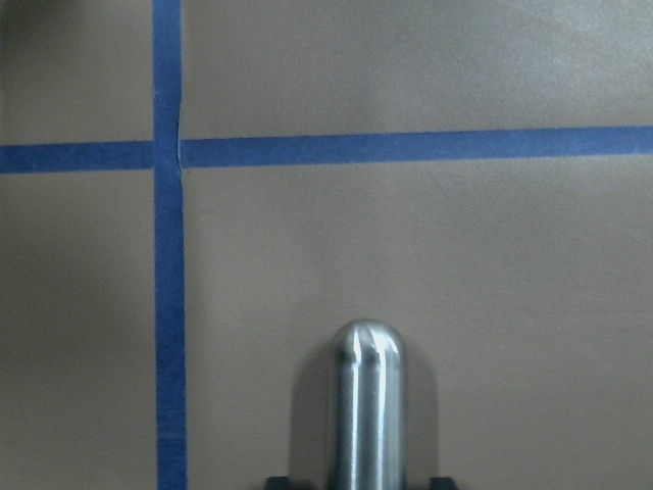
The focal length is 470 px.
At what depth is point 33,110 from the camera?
0.523 feet

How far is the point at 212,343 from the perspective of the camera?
155 mm

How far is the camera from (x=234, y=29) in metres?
0.161

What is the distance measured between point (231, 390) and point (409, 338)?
61mm

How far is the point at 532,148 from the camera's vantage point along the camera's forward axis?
0.523 feet

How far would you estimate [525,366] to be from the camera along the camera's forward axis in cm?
15.5

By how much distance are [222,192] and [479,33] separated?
0.336 ft

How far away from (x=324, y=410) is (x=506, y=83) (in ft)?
0.410

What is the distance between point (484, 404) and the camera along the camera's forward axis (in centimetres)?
15.4

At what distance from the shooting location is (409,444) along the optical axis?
15.3cm

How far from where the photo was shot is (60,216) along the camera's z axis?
0.517 ft

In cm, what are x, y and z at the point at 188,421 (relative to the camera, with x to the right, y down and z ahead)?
(-4.5, 5.6, 15.4)

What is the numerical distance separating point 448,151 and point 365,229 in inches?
1.50

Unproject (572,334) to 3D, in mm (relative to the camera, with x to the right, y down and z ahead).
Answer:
(81, 28, 156)

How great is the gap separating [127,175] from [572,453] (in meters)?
0.173

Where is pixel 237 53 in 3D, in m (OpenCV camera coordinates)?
(-0.030, -0.066, 0.161)

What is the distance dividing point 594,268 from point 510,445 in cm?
6.4

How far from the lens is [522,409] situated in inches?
6.07
